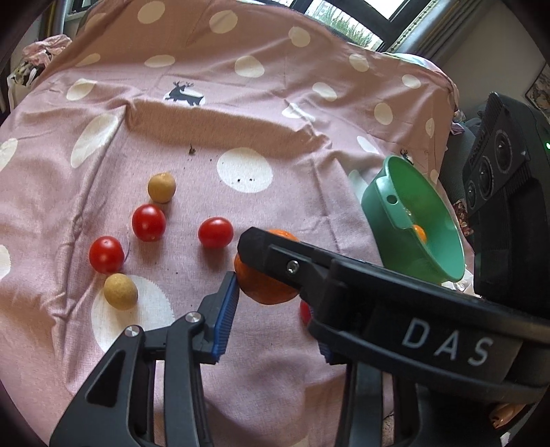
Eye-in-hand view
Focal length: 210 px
* **depth of the point at <395, 118>:** 50.2 cm.
* **straight-line distance the point at <223, 302> to the point at <106, 296>:** 9.1 cm.
* **nearest to cam (the point at <282, 385>|the point at <399, 206>):** The point at <282, 385>.
* **closest between the point at <223, 302> and the point at <134, 126>:** The point at <223, 302>.
* **measured depth of the point at <106, 296>:** 10.2 cm.
